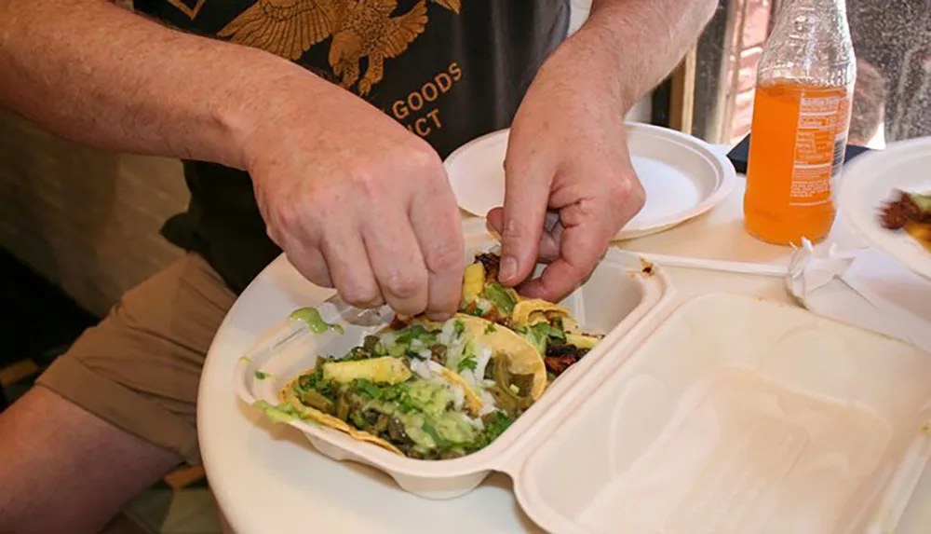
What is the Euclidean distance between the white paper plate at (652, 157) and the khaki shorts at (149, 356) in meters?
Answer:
0.47 metres
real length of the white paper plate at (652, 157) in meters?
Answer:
0.22 metres
